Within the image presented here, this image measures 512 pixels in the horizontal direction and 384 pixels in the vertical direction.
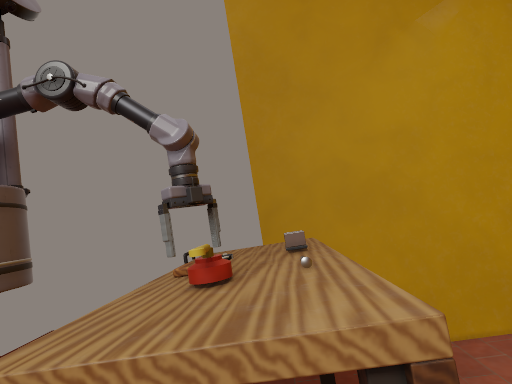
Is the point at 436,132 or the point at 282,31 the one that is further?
the point at 282,31

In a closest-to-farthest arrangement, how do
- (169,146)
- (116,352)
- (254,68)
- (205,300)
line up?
(116,352) → (205,300) → (169,146) → (254,68)

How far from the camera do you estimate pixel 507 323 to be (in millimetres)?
1956

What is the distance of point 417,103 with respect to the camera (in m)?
2.11

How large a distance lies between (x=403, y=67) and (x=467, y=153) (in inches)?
28.41

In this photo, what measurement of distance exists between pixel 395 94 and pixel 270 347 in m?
2.17

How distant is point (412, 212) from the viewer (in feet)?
6.73

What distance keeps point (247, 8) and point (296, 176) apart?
1.28 m

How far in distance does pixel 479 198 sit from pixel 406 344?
2125 mm

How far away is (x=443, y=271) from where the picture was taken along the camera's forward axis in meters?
2.01

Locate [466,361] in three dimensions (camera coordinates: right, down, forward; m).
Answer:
(1.171, 0.943, 1.720)

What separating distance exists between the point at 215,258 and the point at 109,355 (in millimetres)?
383

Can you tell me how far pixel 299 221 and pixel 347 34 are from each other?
4.457 ft

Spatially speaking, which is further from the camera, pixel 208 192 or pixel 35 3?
pixel 35 3

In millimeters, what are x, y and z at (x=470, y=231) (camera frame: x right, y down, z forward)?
(1398, 258, 2016)

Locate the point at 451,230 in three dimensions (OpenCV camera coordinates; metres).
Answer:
(1.280, 0.252, 2.024)

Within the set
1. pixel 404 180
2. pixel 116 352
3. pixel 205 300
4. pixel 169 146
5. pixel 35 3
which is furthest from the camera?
pixel 404 180

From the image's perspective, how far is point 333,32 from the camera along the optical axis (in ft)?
7.18

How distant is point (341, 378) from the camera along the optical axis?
1.75m

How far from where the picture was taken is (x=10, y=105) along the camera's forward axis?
2.459ft

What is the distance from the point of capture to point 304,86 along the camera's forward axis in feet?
7.12

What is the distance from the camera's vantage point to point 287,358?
1.172ft

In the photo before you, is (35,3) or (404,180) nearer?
(35,3)
